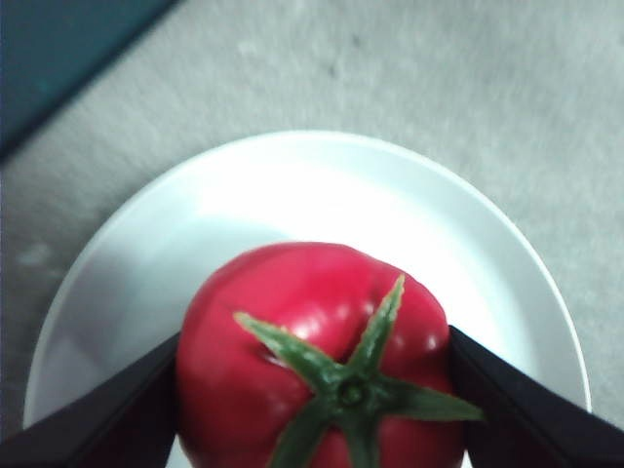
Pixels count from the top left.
- fingertips—the green star-shaped calyx at column 352, row 384 distance?
[A] 8.5 cm
[B] 3.0 cm
[C] 14.3 cm
[D] 5.0 cm
- B
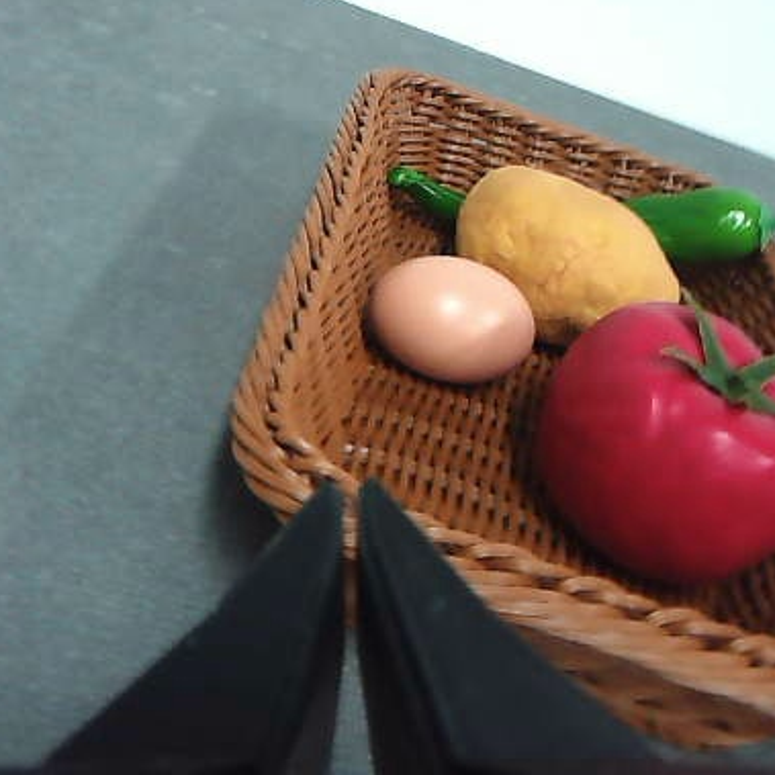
- fingertips—the green pepper at column 714, row 223 distance?
[A] 61.0 cm
[B] 31.6 cm
- B
